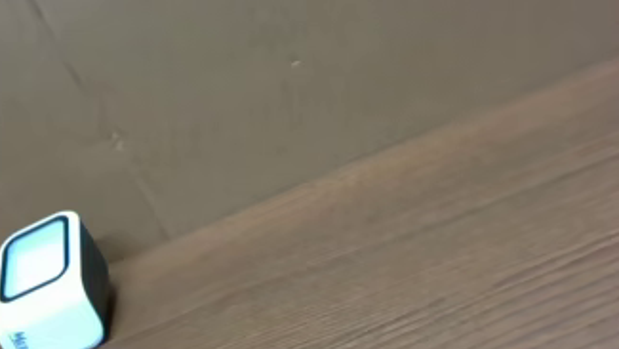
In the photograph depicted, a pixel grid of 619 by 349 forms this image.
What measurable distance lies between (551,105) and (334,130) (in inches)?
7.63

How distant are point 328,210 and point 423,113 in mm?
141

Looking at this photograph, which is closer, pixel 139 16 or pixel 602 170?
pixel 602 170

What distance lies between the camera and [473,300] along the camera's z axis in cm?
38.5

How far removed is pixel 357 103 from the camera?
610 millimetres

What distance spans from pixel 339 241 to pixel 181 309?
0.474 ft

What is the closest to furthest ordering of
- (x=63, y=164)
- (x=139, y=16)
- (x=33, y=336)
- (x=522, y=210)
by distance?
(x=522, y=210) → (x=33, y=336) → (x=139, y=16) → (x=63, y=164)

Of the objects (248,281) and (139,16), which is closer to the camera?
(248,281)

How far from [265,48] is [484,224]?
0.849ft

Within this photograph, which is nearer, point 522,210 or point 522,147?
point 522,210

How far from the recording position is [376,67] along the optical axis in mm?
597

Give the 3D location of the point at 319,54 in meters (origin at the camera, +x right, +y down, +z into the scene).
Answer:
(0.007, -0.111, 0.588)

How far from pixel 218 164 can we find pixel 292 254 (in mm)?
151

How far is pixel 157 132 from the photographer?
60.5cm

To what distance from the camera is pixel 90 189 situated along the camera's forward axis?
2.045ft

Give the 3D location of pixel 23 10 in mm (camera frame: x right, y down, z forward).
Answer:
(-262, -150, 550)

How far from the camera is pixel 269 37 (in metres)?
0.58

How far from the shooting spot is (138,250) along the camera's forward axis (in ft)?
2.15

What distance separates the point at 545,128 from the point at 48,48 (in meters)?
0.45

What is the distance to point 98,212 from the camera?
2.079ft

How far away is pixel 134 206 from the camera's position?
63.4 centimetres

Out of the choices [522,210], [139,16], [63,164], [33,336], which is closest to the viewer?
[522,210]

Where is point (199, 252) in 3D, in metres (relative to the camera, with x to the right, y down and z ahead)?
(-0.109, 0.076, 0.592)
